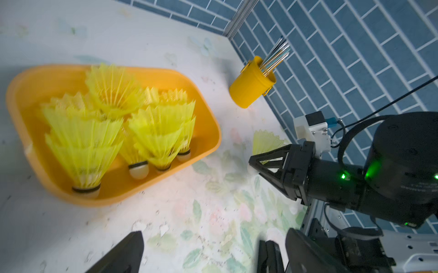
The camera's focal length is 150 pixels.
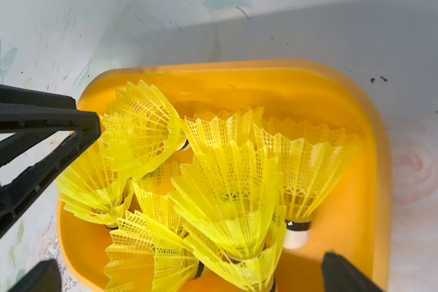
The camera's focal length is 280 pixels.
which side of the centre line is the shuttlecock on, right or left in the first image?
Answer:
left
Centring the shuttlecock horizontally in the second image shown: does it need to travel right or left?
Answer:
right
